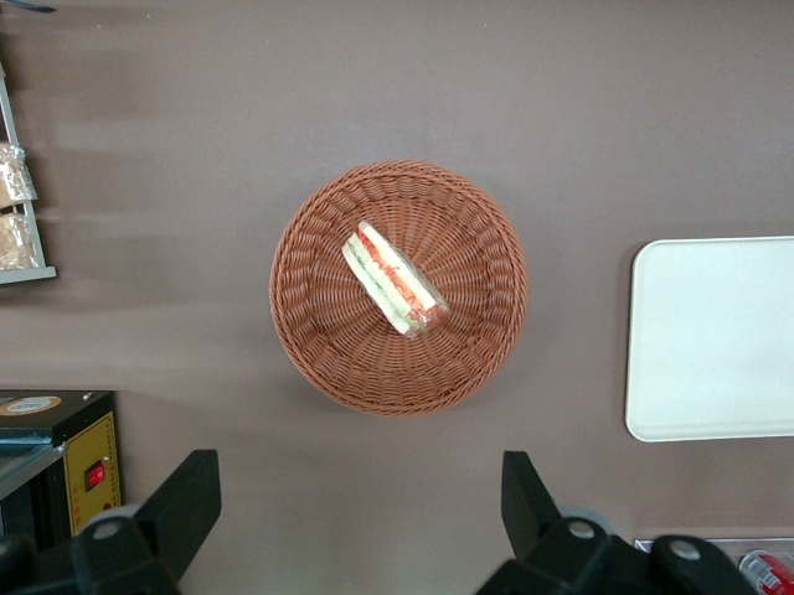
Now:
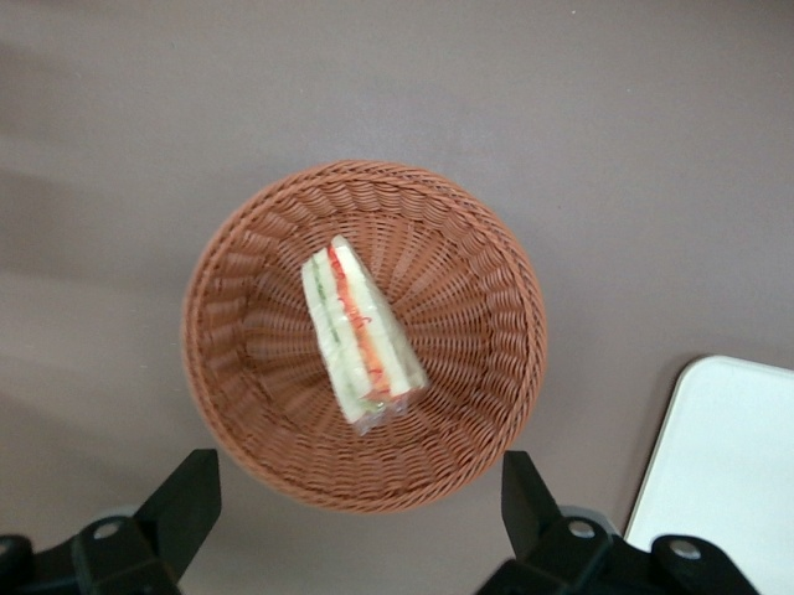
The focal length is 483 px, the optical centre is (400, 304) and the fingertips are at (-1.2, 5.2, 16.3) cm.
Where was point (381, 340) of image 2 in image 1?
[409, 277]
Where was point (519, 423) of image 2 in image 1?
[520, 320]
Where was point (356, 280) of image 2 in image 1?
[382, 245]
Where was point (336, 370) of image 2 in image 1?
[384, 304]
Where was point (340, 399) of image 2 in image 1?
[392, 321]
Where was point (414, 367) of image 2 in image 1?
[437, 295]
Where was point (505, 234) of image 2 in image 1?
[475, 189]
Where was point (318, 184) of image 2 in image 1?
[340, 188]
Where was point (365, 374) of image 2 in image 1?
[404, 301]
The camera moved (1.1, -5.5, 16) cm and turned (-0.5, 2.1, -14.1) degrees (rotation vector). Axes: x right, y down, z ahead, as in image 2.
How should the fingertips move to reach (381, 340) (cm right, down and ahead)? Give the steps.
Same point in image 1: (409, 277)
Lens distortion: small
With the camera's turn undone = (409, 277) rotated by (0.5, -2.1, 14.1) degrees = (398, 274)
Parallax in y = 274 - 340 = -66 px
Pixels from centre = 274 - 304 = -30 px
Depth = (focal length * move down - pixels from centre * move ahead) / parallax = (483 * (-5.5) - (-30) * 16) / (-66) = (-2656.5 - (-480)) / (-66) = -2176.5 / (-66) = 33.0 cm
Right of the camera = (x - centre x) * depth / focal length = (381 - 400) * 33.0 / 483 = -1.3 cm
Down from the camera = (y - centre y) * depth / focal length = (340 - 304) * 33.0 / 483 = 2.5 cm
Offset = (right, down, depth) - fingertips = (-1.3, 2.5, 33.0) - (-1.2, 5.2, 16.3) = (-0.1, -2.7, 16.7) cm
Between the fingers? no
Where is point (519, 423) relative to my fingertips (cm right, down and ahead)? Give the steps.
Same point in image 1: (520, 320)
Lens distortion: small
With the camera's turn undone = (520, 320) rotated by (0.5, -2.1, 14.1) degrees = (495, 342)
Parallax in y = 342 - 423 = -81 px
Pixels from centre = 342 - 304 = 38 px
Depth = (focal length * move down - pixels from centre * move ahead) / parallax = (483 * (-5.5) - 38 * 16) / (-81) = (-2656.5 - 608) / (-81) = -3264.5 / (-81) = 40.3 cm
Right of the camera = (x - centre x) * depth / focal length = (519 - 400) * 40.3 / 483 = 9.9 cm
Down from the camera = (y - centre y) * depth / focal length = (423 - 304) * 40.3 / 483 = 9.9 cm
Offset = (right, down, depth) - fingertips = (9.9, 9.9, 40.3) - (-1.2, 5.2, 16.3) = (11.1, 4.7, 24.0) cm
Between the fingers? no
